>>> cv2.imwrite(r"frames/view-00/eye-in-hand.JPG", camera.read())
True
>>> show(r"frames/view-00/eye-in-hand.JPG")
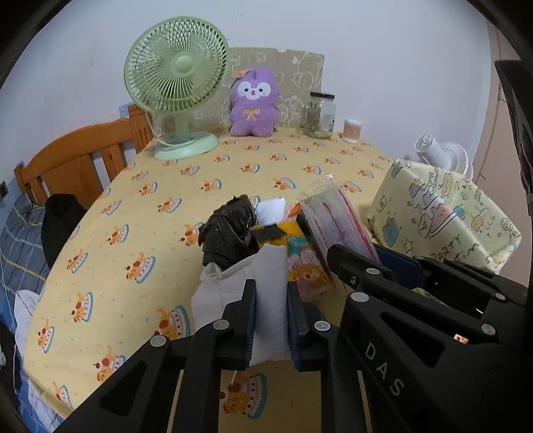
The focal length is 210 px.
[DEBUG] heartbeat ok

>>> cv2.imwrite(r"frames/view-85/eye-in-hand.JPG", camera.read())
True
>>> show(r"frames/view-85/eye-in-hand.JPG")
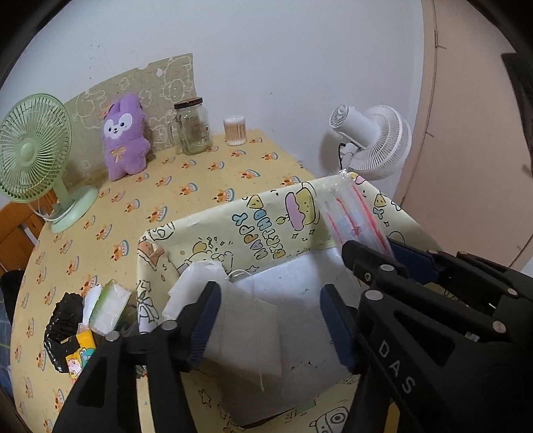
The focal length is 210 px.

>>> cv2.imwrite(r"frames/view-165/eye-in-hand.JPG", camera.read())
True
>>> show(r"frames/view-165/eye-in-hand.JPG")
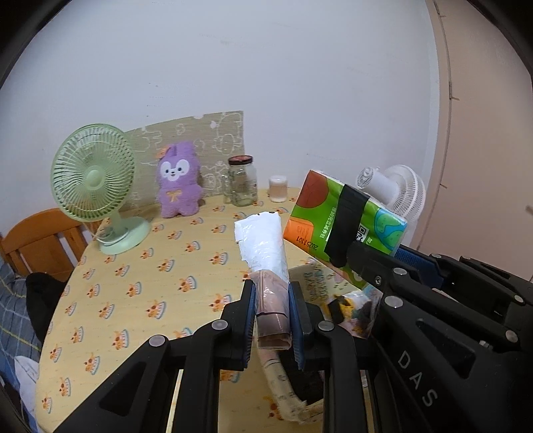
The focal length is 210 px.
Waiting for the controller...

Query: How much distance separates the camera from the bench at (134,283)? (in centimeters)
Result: 33.9 cm, roughly.
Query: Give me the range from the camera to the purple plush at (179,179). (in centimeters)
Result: I'd estimate 51.9 cm.
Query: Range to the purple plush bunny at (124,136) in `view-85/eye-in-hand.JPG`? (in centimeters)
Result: That's 36.3 cm.
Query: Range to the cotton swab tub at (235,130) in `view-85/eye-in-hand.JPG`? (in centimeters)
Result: The cotton swab tub at (235,130) in `view-85/eye-in-hand.JPG` sits about 46.3 cm away.
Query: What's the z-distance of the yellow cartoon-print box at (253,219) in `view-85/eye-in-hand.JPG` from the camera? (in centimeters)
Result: It's 15.5 cm away.
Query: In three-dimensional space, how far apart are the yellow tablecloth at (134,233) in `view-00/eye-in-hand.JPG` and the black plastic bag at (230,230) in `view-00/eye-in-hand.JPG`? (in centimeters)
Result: Estimated: 15.6 cm.
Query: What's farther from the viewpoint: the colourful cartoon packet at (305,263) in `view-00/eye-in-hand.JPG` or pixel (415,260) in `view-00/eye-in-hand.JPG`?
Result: Farther: the colourful cartoon packet at (305,263) in `view-00/eye-in-hand.JPG`
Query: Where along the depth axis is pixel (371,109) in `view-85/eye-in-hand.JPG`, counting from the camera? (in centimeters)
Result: Estimated at 57.3 cm.
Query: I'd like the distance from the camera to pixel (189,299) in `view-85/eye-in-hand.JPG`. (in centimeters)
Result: Approximately 11.6 cm.
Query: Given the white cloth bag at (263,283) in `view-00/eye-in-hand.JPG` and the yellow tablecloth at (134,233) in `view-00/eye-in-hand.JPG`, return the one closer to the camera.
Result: It looks like the white cloth bag is nearer.
